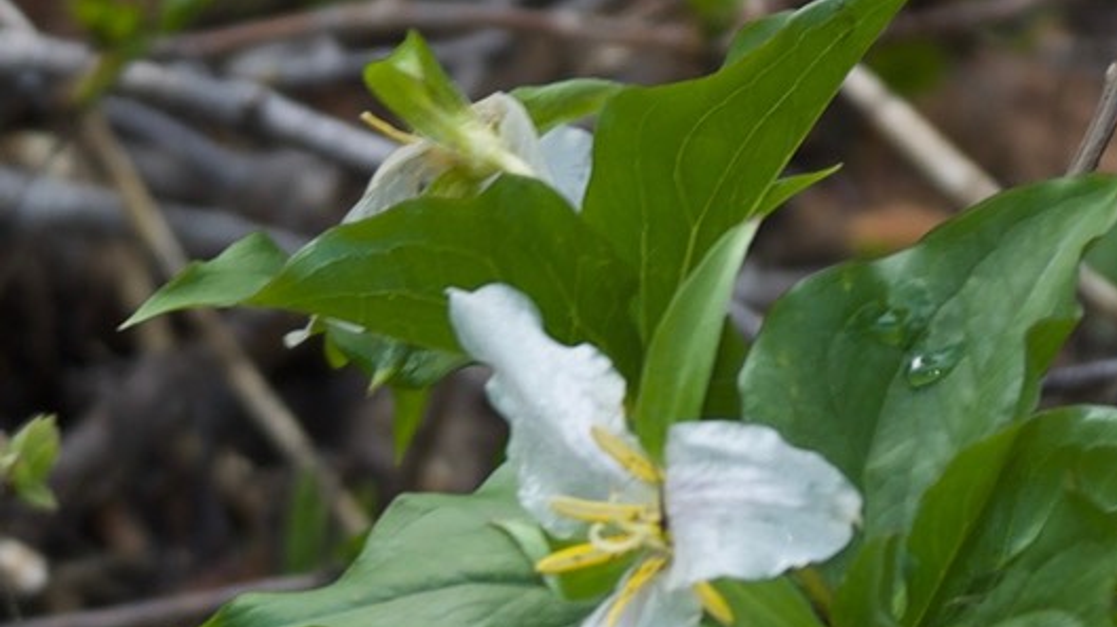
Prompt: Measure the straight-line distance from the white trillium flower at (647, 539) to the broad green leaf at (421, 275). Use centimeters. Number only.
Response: 8.4

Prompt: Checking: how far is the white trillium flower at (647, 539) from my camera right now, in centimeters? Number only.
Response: 60.3

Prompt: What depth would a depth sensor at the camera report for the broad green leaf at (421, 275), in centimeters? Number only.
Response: 64.5

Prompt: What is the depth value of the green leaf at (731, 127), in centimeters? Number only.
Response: 64.2

